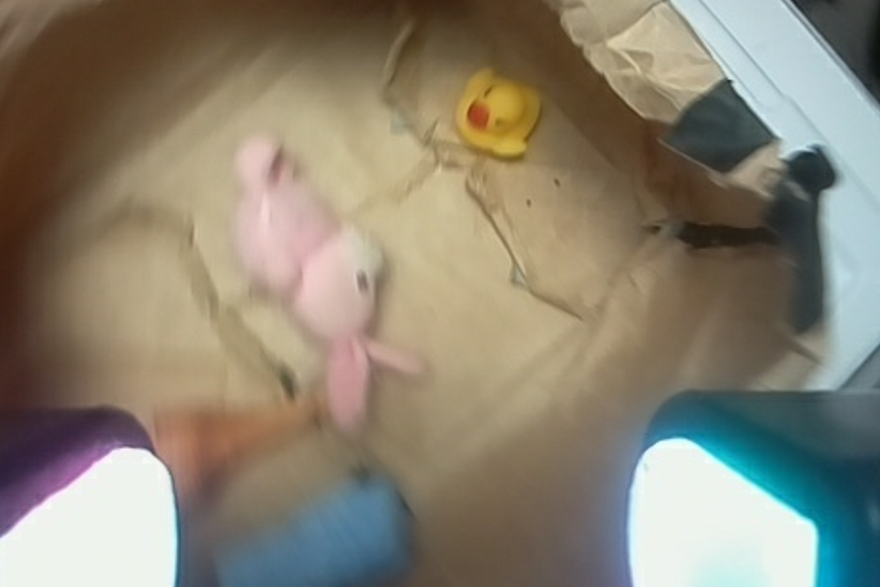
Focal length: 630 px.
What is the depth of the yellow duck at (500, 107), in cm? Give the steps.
True size ≈ 2.8 cm
Endpoints: (481, 148), (513, 81)
Apparent size = √((513 - 481)² + (148 - 81)²) = 74 px
Distance = focal length · true size / apparent size = 630 · 2.8 / 74 = 23.8 cm
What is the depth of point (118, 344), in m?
0.24
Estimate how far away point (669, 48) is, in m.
0.16
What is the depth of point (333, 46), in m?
0.26
